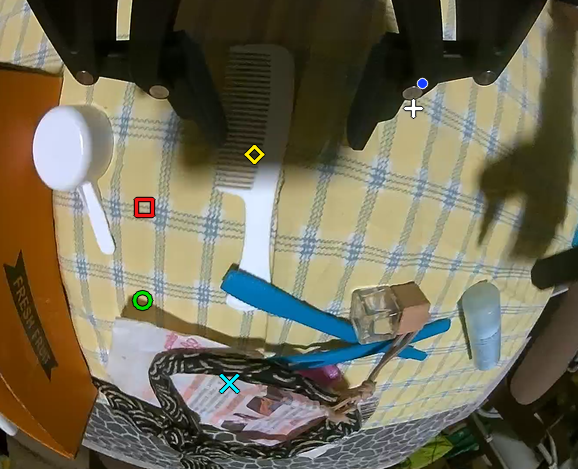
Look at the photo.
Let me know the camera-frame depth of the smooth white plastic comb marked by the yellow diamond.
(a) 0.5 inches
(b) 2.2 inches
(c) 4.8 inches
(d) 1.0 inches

c

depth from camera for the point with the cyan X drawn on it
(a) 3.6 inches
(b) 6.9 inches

b

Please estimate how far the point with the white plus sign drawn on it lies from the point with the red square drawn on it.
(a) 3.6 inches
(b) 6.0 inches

b

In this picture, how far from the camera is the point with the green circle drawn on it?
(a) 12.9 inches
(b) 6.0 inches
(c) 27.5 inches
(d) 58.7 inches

b

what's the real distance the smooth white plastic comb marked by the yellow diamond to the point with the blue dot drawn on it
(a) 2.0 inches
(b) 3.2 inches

b

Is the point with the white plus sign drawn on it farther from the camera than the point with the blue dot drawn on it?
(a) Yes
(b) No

a

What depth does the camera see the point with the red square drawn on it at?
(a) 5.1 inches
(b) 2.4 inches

a

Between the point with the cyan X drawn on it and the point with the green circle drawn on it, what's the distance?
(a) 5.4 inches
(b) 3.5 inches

b

